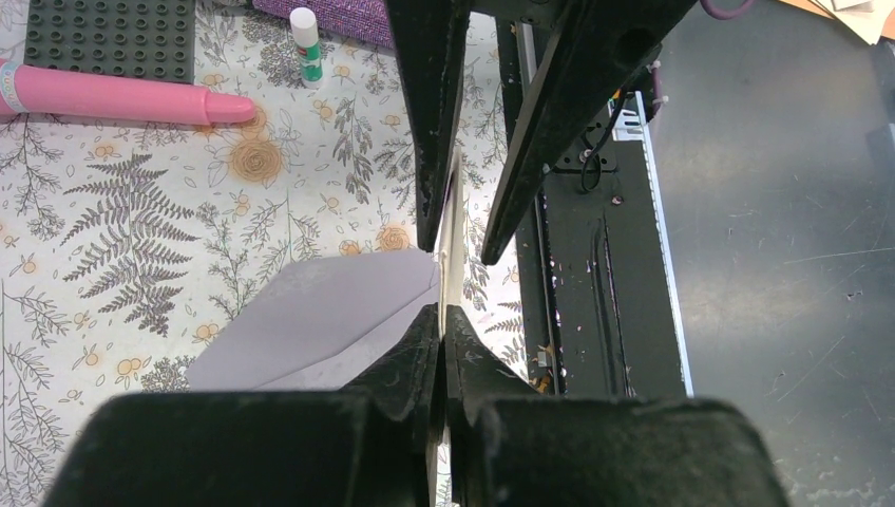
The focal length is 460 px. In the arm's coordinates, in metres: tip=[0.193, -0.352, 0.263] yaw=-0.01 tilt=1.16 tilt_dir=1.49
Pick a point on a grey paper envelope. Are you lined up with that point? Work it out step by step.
Grey paper envelope: pixel (330, 298)
Going straight down, the gripper lands at: (396, 360)
Error right in the picture ~ -0.057 m
Error up in the picture ~ 0.049 m
Picture right, in the arm's axes = (cos(yaw), sin(yaw)) = (cos(-0.01), sin(-0.01)) = (1.000, -0.010)
Picture up, in the arm's axes = (-sin(yaw), cos(yaw)) = (0.010, 1.000)
Move = error right * picture right + error up * picture up = -0.057 * (1.000, -0.010) + 0.049 * (0.010, 1.000) = (-0.057, 0.050) m
Target = tip + move = (0.193, -0.352) + (-0.057, 0.050) = (0.136, -0.302) m
Length of the move = sqrt((-0.057)**2 + 0.050**2) = 0.076 m
Lined up (within 0.02 m)? 0.076 >= 0.02, so no
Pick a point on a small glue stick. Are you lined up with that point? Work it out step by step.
Small glue stick: pixel (308, 58)
Going straight down, the gripper lands at: (396, 360)
Error right in the picture ~ -0.088 m
Error up in the picture ~ 0.245 m
Picture right, in the arm's axes = (cos(yaw), sin(yaw)) = (cos(-0.01), sin(-0.01)) = (1.000, -0.010)
Picture up, in the arm's axes = (-sin(yaw), cos(yaw)) = (0.010, 1.000)
Move = error right * picture right + error up * picture up = -0.088 * (1.000, -0.010) + 0.245 * (0.010, 1.000) = (-0.086, 0.246) m
Target = tip + move = (0.193, -0.352) + (-0.086, 0.246) = (0.107, -0.106) m
Length of the move = sqrt((-0.086)**2 + 0.246**2) = 0.261 m
Lined up (within 0.02 m)? 0.261 >= 0.02, so no
